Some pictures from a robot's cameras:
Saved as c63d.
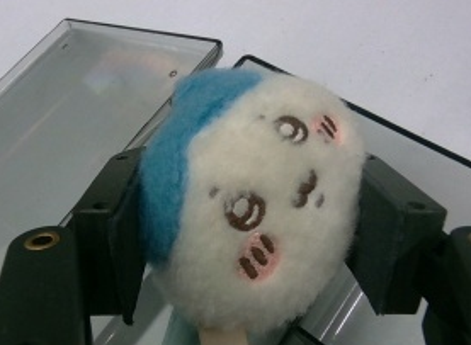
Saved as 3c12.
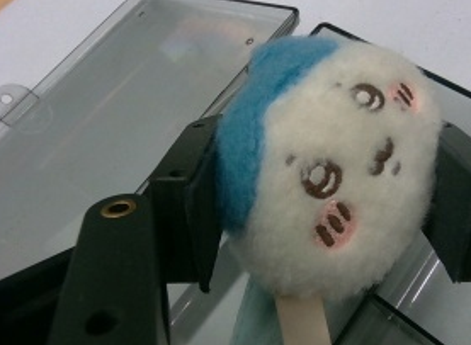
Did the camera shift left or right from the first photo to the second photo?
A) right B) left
B
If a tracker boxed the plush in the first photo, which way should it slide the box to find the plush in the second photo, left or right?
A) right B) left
A
